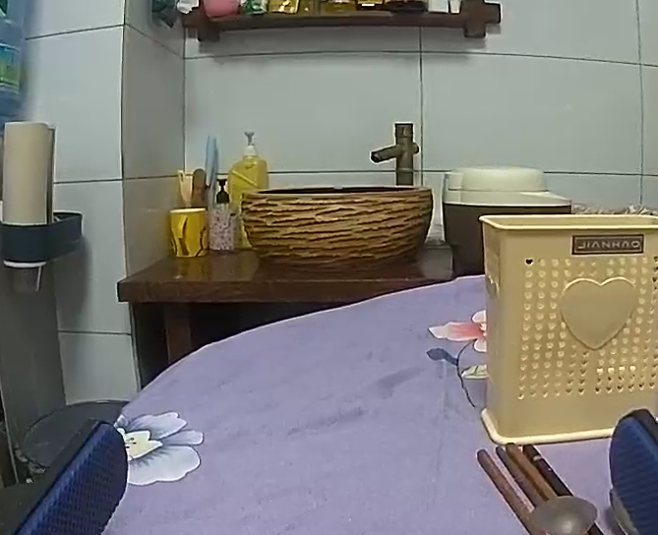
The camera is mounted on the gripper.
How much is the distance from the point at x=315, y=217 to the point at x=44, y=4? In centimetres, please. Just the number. 70.0
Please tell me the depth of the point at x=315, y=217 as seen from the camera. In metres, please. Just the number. 1.050
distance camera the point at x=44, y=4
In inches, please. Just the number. 40.5
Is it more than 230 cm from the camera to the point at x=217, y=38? no
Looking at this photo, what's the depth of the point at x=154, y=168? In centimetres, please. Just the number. 125.5
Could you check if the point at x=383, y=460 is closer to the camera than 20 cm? no
